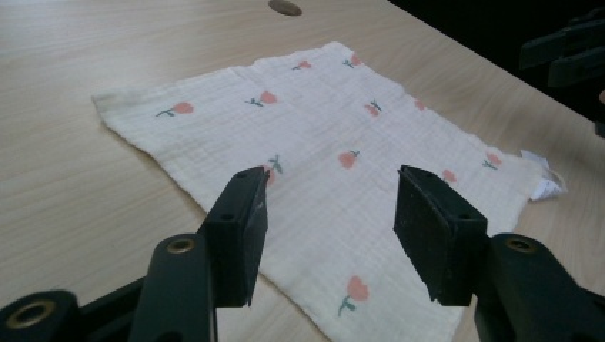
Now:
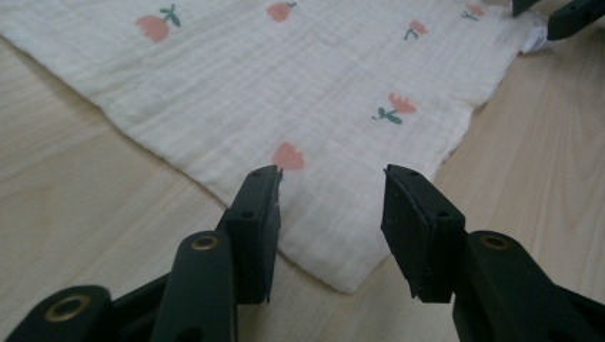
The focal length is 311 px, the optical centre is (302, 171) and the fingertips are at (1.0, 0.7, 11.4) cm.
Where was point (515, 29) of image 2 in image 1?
[526, 179]
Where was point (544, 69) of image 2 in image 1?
[552, 210]
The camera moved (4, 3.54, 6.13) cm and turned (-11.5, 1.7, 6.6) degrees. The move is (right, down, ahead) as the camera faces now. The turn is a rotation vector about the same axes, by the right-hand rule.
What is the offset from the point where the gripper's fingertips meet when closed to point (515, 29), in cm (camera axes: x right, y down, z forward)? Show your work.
In image 1: (526, 179)
Lens distortion: small
Corrected for the turn = (526, 179) rotated by (11.5, -1.7, -6.6) degrees = (513, 91)
Shift in y = 91 - 29 = 62 px
Pixels from centre = 91 - 171 = -80 px
Depth = (focal length * move down - pixels from centre * move ahead) / shift = (311 * 3.54 - (-80) * 6.13) / 62 = (1100.94 - (-490.4)) / 62 = 1591.34 / 62 = 25.7 cm
Right of the camera: about 17.9 cm
Down from the camera: about -11.9 cm
Offset = (right, down, depth) - fingertips = (17.9, -11.9, 25.7) - (1.0, 0.7, 11.4) = (16.9, -12.6, 14.3) cm
Between the fingers? no
